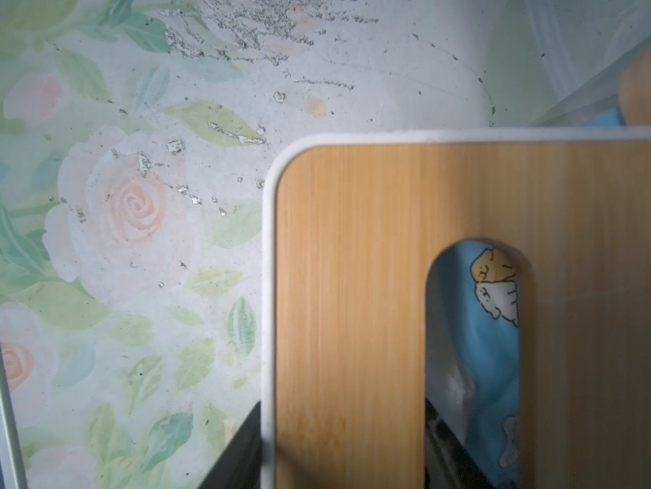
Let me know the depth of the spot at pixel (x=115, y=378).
about 7.6 inches
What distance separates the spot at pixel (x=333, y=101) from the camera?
about 7.8 inches
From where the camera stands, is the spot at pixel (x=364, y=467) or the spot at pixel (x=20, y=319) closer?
the spot at pixel (x=364, y=467)
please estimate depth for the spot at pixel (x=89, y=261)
about 7.8 inches
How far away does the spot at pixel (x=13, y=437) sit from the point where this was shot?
about 7.7 inches
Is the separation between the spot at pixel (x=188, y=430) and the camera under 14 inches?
yep
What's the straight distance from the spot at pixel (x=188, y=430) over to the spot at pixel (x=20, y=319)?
about 5.5 inches
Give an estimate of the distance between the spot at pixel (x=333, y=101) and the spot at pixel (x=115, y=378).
about 9.3 inches
